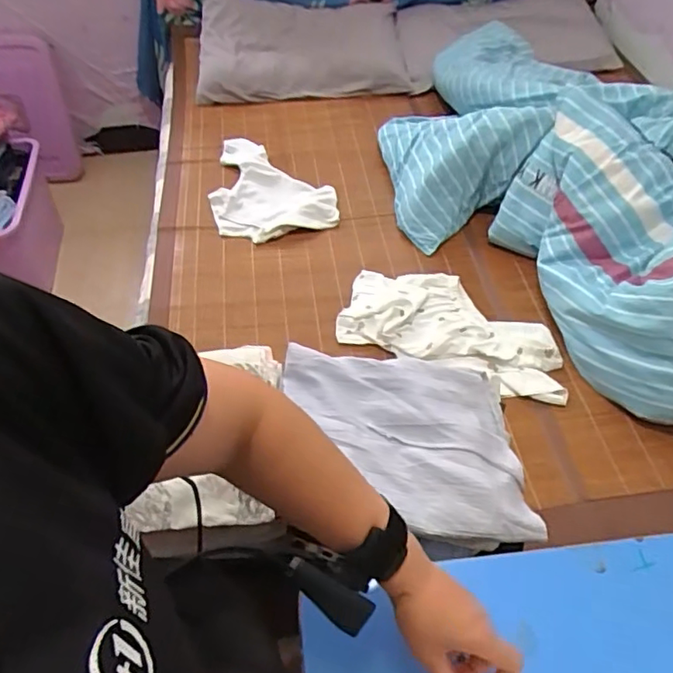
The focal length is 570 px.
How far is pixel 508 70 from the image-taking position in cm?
174.9

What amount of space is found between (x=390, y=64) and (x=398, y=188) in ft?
2.362

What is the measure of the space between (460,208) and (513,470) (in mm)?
877

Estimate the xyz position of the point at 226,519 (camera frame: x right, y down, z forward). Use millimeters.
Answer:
(-126, 209, 649)

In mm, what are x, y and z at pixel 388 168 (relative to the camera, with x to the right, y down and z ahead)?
(145, -466, 1583)

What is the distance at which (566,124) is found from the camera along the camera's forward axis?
1.226m

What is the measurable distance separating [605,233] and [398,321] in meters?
0.451

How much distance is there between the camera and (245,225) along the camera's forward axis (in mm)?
1450

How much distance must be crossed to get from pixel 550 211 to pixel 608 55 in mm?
1035

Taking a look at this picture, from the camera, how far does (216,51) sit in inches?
77.01

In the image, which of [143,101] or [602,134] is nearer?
[602,134]

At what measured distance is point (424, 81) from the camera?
6.183ft

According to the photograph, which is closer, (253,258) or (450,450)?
(450,450)

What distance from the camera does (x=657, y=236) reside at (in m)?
1.176

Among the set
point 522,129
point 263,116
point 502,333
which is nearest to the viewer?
point 502,333

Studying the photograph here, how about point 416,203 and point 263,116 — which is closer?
point 416,203

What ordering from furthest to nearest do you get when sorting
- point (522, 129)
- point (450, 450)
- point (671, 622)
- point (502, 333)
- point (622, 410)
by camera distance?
point (522, 129) → point (502, 333) → point (622, 410) → point (450, 450) → point (671, 622)

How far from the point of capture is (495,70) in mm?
1777

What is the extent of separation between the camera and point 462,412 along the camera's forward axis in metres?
0.737

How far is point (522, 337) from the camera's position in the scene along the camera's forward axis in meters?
1.170

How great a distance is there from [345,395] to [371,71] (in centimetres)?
154.2

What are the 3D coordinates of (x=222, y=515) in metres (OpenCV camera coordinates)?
(-0.130, 0.203, 0.649)

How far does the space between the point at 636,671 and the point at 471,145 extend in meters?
1.158
